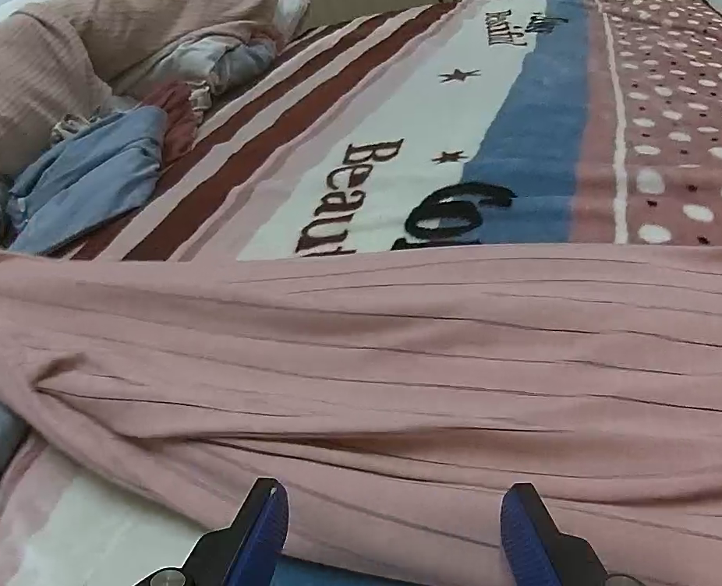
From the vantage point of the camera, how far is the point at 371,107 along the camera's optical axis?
0.49 m

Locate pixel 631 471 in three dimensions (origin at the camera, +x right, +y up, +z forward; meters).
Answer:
(0.087, -0.055, 0.129)

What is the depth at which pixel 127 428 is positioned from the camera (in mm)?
193

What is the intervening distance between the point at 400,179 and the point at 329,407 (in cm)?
21.3

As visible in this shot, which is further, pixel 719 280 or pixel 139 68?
pixel 139 68

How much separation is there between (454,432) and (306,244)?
19.1 cm

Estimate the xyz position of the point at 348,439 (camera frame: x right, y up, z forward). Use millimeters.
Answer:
(-5, -52, 167)

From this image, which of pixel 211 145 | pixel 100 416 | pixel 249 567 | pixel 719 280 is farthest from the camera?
pixel 211 145

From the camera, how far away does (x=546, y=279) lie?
0.20 meters

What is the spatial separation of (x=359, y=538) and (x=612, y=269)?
0.16 meters

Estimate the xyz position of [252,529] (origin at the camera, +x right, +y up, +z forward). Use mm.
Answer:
(-23, -47, 87)

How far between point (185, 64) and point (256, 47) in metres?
0.18

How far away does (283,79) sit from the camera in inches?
30.21

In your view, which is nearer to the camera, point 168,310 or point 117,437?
point 117,437

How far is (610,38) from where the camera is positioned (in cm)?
53.4

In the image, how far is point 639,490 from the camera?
0.397 feet

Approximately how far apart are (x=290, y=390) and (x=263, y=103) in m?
0.58

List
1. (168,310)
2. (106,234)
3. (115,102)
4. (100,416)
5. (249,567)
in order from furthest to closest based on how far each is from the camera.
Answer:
(115,102) > (106,234) > (168,310) > (100,416) > (249,567)

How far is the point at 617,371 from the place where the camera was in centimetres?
15.9

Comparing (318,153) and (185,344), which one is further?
(318,153)

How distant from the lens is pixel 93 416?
205 mm

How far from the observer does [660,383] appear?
0.489 ft

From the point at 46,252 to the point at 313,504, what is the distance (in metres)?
0.52
